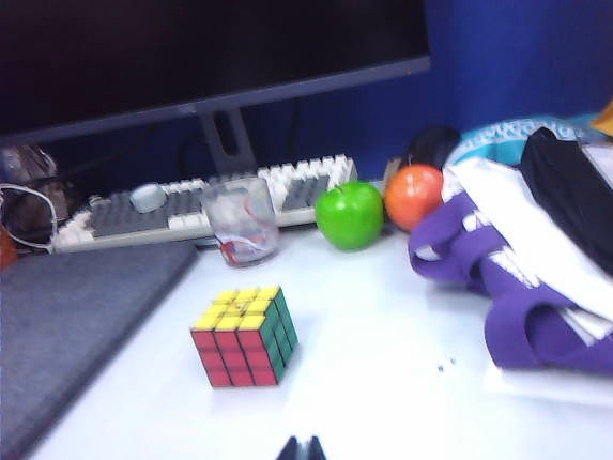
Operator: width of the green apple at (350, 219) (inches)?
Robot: My estimate is 3.0 inches.
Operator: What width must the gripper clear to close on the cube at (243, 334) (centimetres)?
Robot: The cube at (243, 334): about 8.0 centimetres.
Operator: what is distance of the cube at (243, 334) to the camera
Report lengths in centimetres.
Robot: That's 35.2 centimetres.
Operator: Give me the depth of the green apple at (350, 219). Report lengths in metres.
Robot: It's 0.527 metres away.
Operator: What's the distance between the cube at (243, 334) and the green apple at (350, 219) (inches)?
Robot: 8.4 inches
